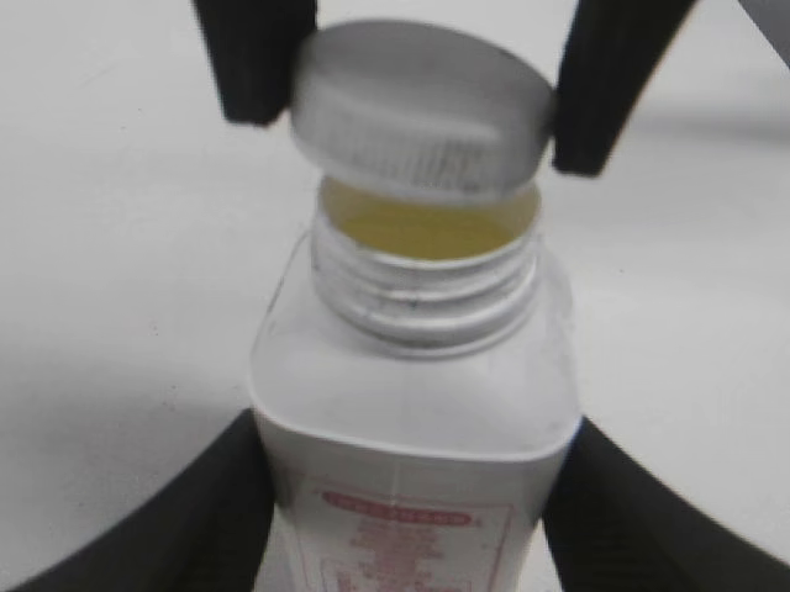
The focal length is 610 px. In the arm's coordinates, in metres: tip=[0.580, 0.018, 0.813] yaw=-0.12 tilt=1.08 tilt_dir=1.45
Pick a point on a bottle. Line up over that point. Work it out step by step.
Bottle: at (420, 408)
Where the gripper would land: (408, 454)
Gap right in the image ≈ 0.000 m
Gap up in the image ≈ -0.004 m
Image right, in the arm's axes = (cos(yaw), sin(yaw)) = (cos(-0.12), sin(-0.12)) = (0.993, -0.120)
Image up, in the arm's axes = (-sin(yaw), cos(yaw)) = (0.120, 0.993)
Move = gap right × image right + gap up × image up = 0.000 × (0.993, -0.120) + (-0.004) × (0.120, 0.993) = (0.000, -0.004) m
Goal = tip + move = (0.580, 0.018) + (0.000, -0.004) = (0.580, 0.014) m
Distance to move = √(0.000² + (-0.004)²) = 0.004 m
Lined up before moving (within 0.02 m)? 0.004 < 0.02, so yes
